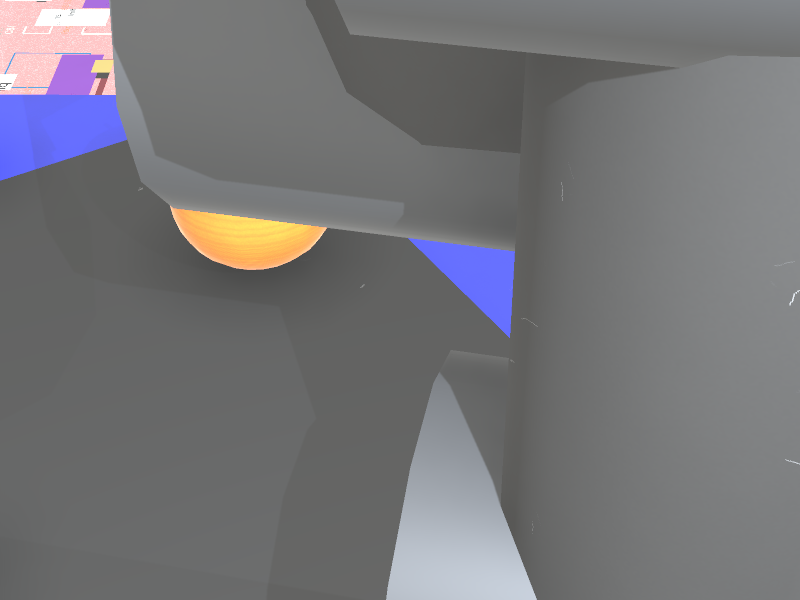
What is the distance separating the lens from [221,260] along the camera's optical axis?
614mm

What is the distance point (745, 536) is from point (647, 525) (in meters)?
0.01

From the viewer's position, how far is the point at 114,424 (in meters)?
0.56

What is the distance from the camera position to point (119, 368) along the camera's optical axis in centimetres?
58.6

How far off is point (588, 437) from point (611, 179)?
0.171 ft

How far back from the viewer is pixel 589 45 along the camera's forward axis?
15.0cm

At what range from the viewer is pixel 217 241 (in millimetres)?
600

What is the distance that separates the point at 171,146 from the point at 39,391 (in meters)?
0.32

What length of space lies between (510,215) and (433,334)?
0.32 m

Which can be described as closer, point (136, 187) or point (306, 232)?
point (306, 232)

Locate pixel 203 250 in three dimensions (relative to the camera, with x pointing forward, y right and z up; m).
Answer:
(0.612, -0.093, 0.023)

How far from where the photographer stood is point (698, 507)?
201mm

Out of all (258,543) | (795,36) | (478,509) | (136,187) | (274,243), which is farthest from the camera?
(136,187)

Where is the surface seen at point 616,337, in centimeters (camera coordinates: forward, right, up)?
(18.8, 3.1, -0.5)

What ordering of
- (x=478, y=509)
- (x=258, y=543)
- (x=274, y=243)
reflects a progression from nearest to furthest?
(x=478, y=509), (x=258, y=543), (x=274, y=243)

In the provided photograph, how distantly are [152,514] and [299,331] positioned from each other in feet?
0.40

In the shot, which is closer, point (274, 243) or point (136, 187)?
point (274, 243)

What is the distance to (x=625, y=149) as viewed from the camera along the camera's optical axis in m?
0.17

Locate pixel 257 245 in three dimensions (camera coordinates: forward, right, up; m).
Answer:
(0.599, -0.066, 0.025)

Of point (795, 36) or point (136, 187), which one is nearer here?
point (795, 36)

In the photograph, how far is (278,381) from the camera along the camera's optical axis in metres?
0.58

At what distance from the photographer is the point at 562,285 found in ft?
0.63
